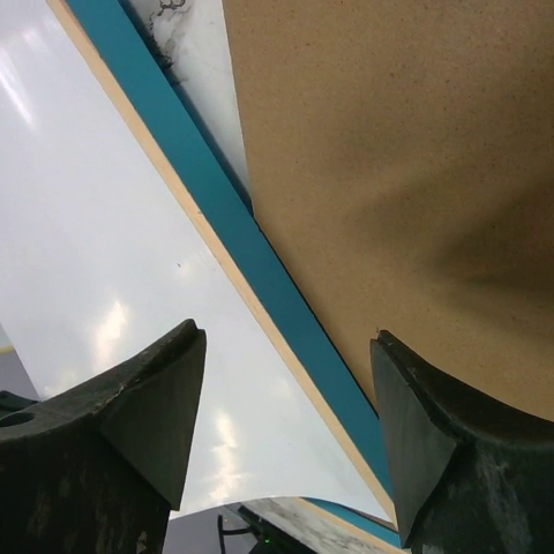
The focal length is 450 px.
The separation between the fingertips and the brown backing board located at (459, 158) measures three inches.
